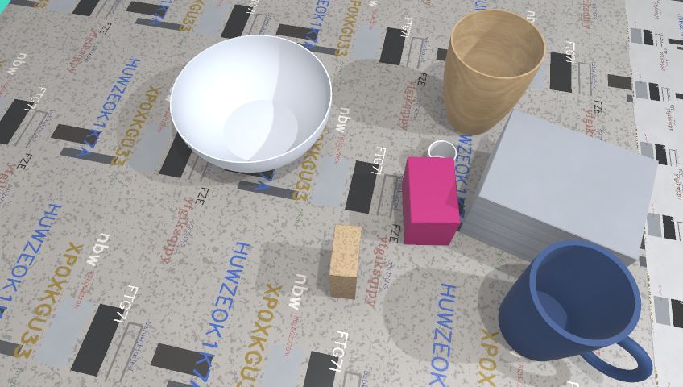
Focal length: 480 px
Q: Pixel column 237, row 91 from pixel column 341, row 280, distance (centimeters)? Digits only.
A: 28
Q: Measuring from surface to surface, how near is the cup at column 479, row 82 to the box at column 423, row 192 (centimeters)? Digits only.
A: 6
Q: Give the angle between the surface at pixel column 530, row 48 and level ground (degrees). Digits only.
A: 88
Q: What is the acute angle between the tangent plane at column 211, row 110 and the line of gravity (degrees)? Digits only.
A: 47
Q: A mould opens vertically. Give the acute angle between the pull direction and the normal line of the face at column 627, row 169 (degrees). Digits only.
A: 0
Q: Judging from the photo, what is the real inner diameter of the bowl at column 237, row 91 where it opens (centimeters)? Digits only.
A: 17
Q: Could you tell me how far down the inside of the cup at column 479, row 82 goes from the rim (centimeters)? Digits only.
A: 12
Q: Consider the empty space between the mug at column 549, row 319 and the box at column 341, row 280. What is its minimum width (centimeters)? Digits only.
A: 14
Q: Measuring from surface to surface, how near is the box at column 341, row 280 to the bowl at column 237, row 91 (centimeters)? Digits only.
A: 9
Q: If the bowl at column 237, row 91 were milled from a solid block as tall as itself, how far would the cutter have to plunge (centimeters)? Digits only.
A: 6
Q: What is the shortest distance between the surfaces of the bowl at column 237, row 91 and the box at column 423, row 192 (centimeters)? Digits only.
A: 9
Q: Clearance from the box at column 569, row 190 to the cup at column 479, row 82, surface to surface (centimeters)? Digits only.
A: 1
